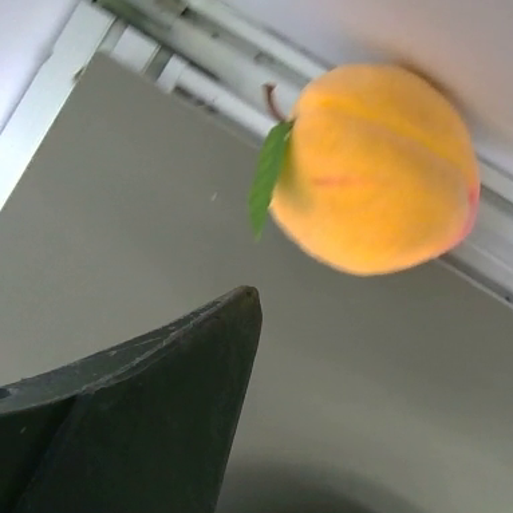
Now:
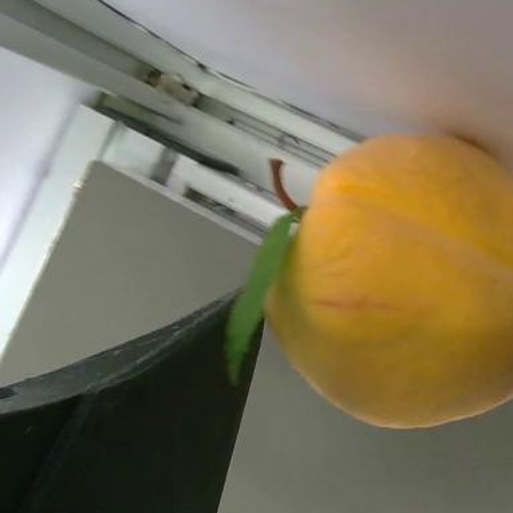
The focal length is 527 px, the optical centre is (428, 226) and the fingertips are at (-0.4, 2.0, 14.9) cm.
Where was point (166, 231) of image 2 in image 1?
[159, 118]
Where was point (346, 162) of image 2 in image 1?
[323, 84]
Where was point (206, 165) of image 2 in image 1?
[195, 68]
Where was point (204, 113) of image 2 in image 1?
[191, 24]
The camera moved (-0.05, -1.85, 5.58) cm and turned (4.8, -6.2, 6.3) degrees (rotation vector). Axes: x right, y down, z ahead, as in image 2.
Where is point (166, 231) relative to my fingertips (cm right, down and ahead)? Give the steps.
Same point in image 1: (159, 118)
Lens distortion: small
Corrected for the turn = (159, 118) rotated by (-4.8, 6.2, -6.3) degrees = (223, 193)
Shift in x = 223 - 166 = 57 px
Pixels from centre = 223 - 428 = -205 px
Depth = (focal length * move right - pixels from centre * move ahead) / shift = (527 * (-0.05) - (-205) * 5.58) / 57 = (-26.35 - (-1143.9)) / 57 = 1117.55 / 57 = 19.6 cm
Right of the camera = (x - centre x) * depth / focal length = (166 - 428) * 19.6 / 527 = -9.7 cm
Down from the camera = (y - centre y) * depth / focal length = (231 - 226) * 19.6 / 527 = 0.2 cm
Offset = (right, down, depth) - fingertips = (-9.7, 0.2, 19.6) - (-0.4, 2.0, 14.9) = (-9.3, -1.8, 4.7) cm
Would closing now pinch that exact spot? no
